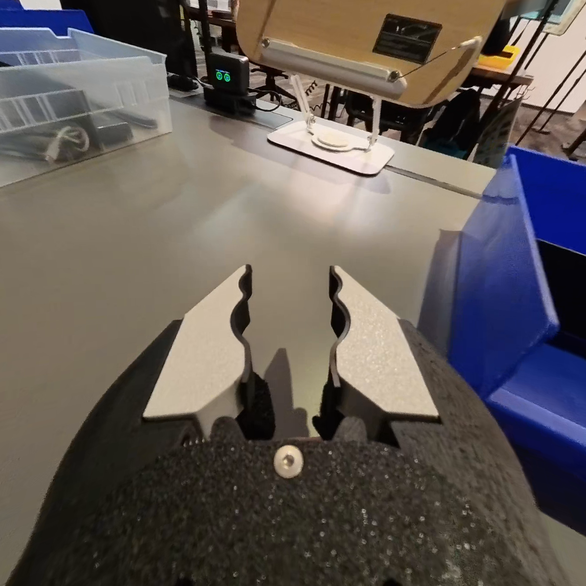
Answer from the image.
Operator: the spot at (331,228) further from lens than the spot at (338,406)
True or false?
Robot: true
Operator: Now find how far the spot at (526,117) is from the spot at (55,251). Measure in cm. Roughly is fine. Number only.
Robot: 612
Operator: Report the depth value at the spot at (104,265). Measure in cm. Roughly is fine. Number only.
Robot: 23
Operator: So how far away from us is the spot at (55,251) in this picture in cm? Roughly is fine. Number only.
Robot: 23
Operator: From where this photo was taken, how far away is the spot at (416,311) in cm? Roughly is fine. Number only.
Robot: 24
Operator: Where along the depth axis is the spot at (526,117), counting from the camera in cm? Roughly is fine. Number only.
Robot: 395
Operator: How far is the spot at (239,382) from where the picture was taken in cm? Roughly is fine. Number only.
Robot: 7
